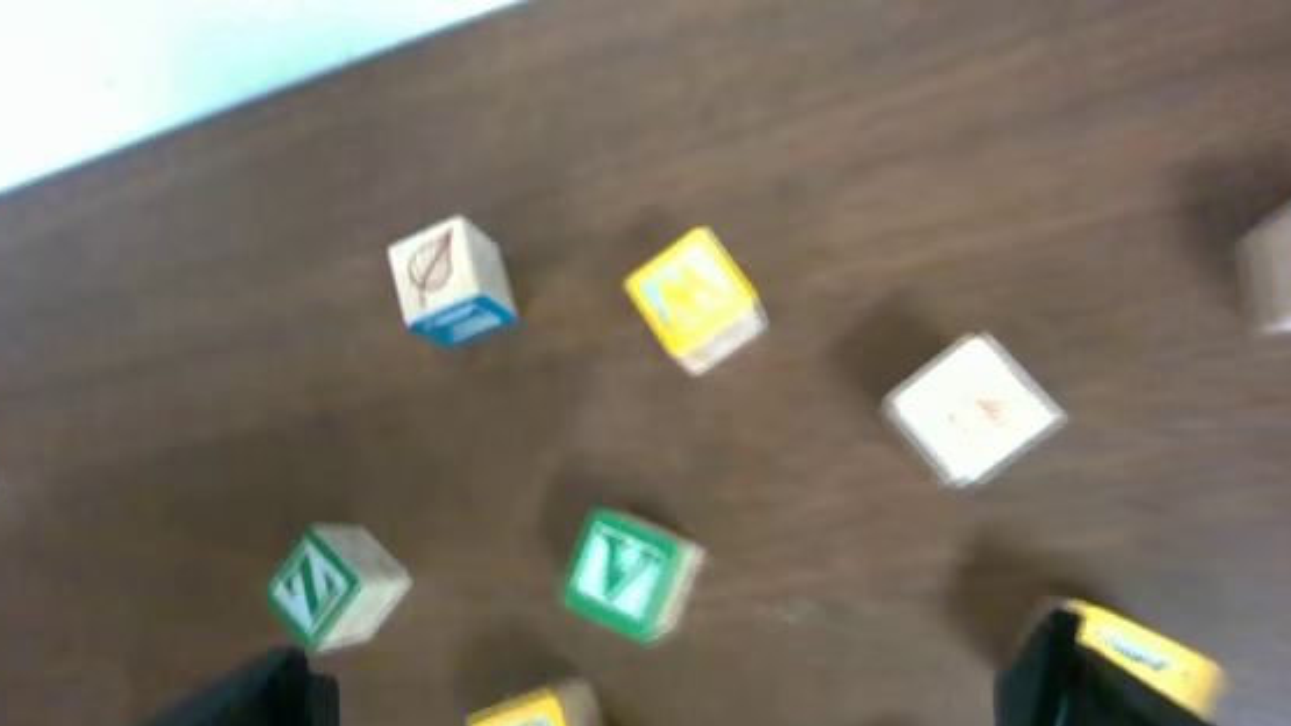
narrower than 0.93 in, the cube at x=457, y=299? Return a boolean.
false
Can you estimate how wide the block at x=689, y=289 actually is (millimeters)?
about 31 mm
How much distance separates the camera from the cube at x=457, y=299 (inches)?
about 9.8 in
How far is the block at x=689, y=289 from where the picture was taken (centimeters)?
about 22.8 cm
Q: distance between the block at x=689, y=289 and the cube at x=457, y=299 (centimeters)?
about 7.9 cm
